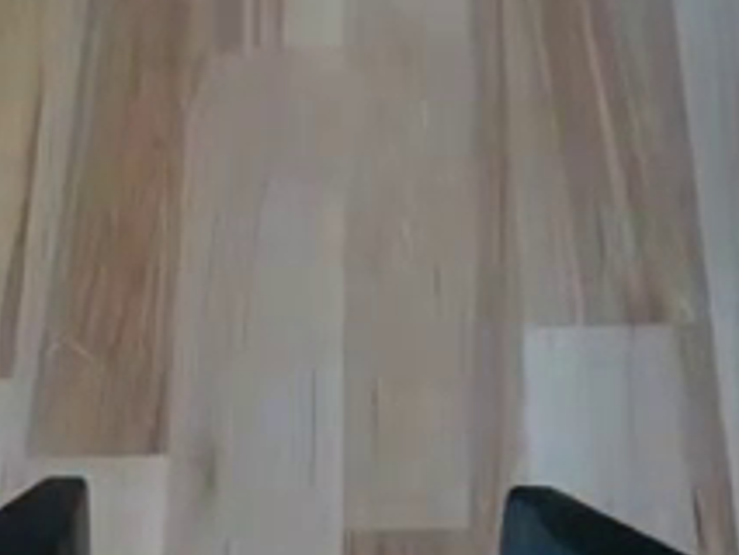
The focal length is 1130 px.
- Depth of the point at <421, 372> from the viewer (centimeters)? No need to be exact. Answer in JSON.
- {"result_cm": 28}
- Find the depth of the point at <522, 230>. [centimeters] No need to be exact. Answer in JSON.
- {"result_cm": 30}
- Camera distance of the point at <483, 43> (centimeters)? No need to be exact. Answer in JSON.
- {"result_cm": 32}
- what is distance of the point at <320, 504> to the camera
[centimeters] No need to be exact. Answer in JSON.
- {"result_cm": 27}
- The point at <327, 192> — depth (centimeters)? No need to be exact. Answer in JSON.
- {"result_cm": 31}
- Find the distance between the point at <317, 494> and the point at <522, 230>. [centimeters] No need to be exact. Answer in JSON.
- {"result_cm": 9}
